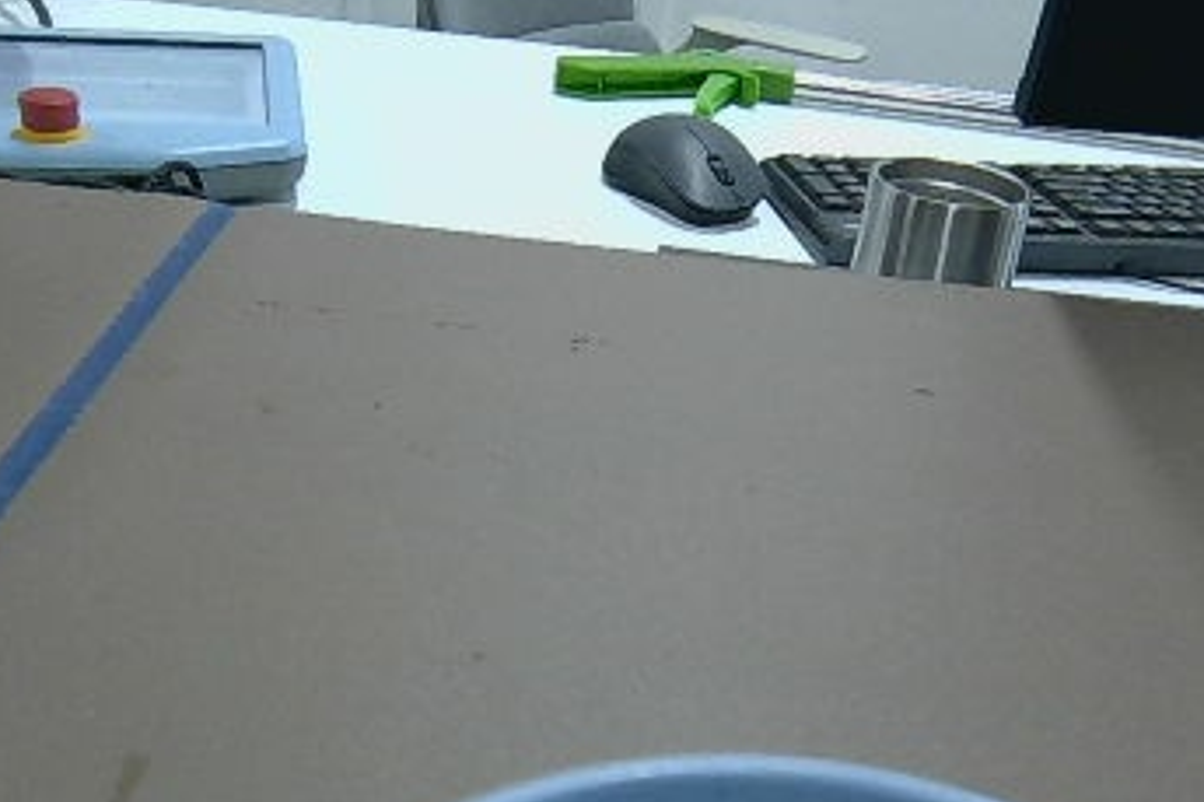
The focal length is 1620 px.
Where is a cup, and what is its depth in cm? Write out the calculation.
Pixel: (939, 222)
Endpoints: (864, 212), (1024, 232)
Span in the image = sqrt((1024 - 864)^2 + (232 - 212)^2) = 161 px
Actual span ≈ 5.6 cm
Depth = focal length * actual span / span in the image = 1620 * 5.6 / 161 = 56.3 cm
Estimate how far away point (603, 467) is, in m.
0.41
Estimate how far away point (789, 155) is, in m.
0.93
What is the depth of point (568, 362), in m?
0.46
